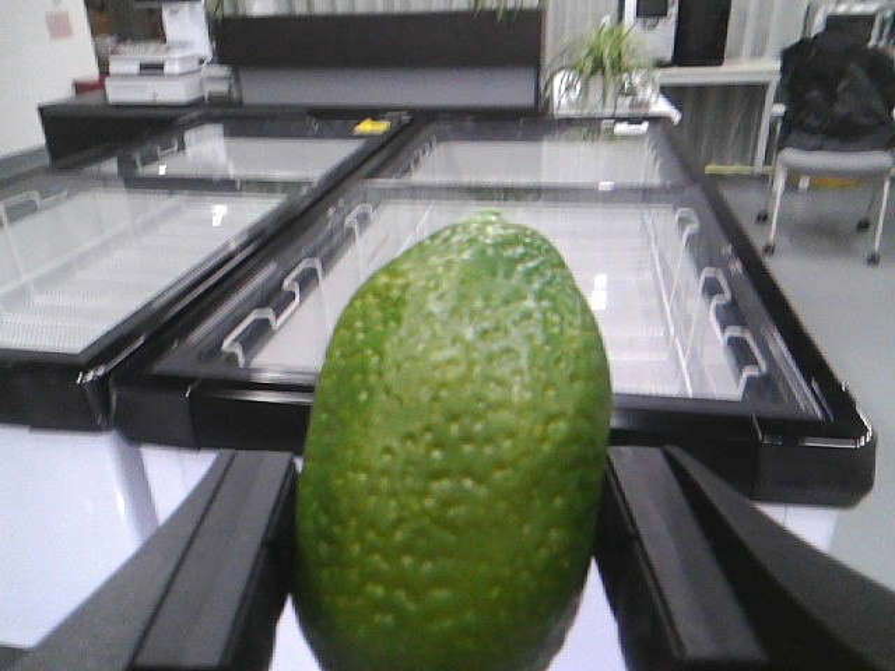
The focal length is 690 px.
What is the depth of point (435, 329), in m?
0.110
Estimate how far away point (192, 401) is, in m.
0.786
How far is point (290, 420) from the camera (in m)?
0.773
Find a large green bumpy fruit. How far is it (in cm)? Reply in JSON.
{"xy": [452, 474], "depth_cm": 10.0}
